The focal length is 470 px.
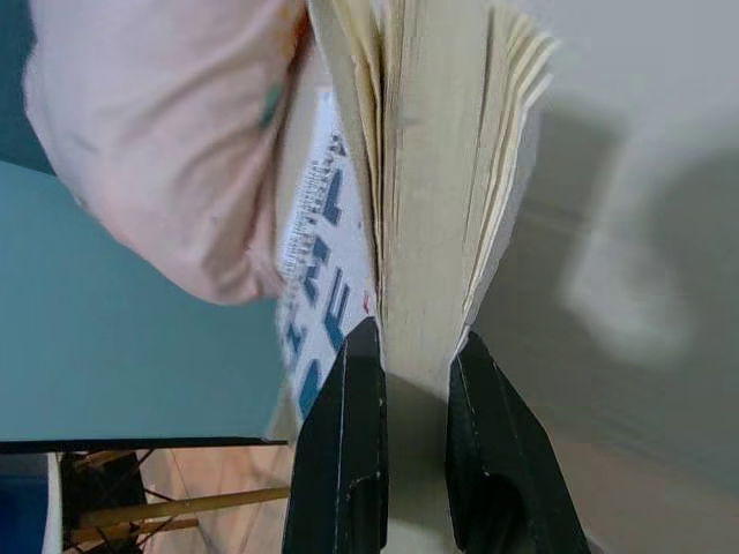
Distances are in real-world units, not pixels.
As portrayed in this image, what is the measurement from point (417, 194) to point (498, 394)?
36 millimetres

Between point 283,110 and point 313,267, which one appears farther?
point 283,110

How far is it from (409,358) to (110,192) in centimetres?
30.9

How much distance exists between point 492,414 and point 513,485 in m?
0.011

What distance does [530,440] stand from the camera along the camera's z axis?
71 mm

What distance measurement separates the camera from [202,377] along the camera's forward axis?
34.91 inches

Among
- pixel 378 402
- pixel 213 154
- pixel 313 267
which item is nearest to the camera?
pixel 378 402

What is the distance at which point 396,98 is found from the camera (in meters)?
0.082

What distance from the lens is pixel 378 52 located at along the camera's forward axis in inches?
3.28

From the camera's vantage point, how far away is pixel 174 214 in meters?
0.331

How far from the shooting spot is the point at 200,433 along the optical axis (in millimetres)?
914

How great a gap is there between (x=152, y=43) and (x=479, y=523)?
0.341 m

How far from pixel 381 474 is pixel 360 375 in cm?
1.8

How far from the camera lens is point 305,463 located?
0.067 m

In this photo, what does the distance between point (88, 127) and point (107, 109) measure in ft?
0.062

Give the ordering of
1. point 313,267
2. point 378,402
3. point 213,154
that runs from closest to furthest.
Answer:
point 378,402
point 313,267
point 213,154

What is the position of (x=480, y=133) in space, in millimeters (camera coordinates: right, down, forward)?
(19, -24, 83)

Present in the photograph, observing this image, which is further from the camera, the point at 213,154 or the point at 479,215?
the point at 213,154

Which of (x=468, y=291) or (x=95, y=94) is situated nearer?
(x=468, y=291)

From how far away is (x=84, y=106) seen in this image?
315 mm

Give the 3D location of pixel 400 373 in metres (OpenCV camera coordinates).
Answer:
(0.005, 0.018, 0.082)

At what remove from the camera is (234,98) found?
0.342m

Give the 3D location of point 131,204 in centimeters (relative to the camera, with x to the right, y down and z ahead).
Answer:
(-16.3, -4.4, 32.1)
